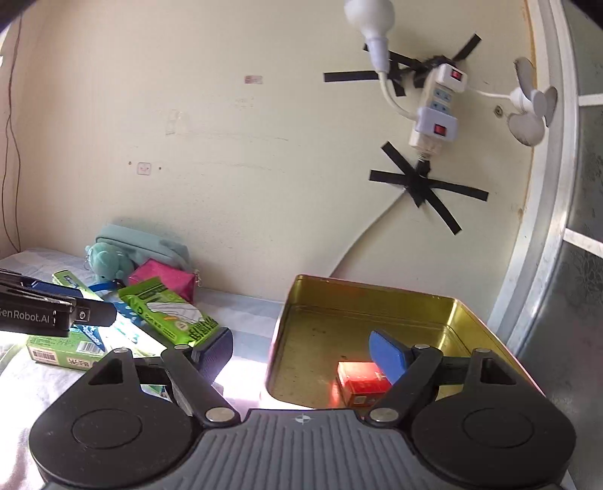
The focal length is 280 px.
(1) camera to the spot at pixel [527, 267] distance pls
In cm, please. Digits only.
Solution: 41.2
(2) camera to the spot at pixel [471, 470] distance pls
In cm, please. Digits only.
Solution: 3.4
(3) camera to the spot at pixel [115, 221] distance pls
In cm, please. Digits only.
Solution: 45.9
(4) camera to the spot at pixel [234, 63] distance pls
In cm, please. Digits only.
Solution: 37.6
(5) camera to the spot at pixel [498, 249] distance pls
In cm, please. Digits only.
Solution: 44.8
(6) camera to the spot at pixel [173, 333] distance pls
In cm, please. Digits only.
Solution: 28.2
